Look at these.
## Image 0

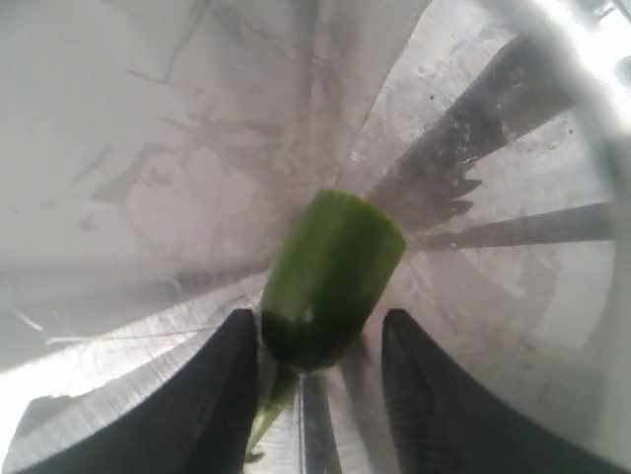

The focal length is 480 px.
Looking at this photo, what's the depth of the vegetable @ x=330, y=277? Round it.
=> 4 inches.
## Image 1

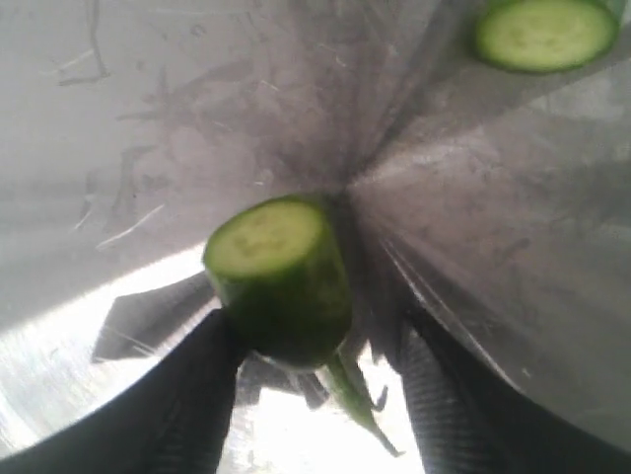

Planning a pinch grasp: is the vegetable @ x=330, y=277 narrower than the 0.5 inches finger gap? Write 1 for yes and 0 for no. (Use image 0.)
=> 0
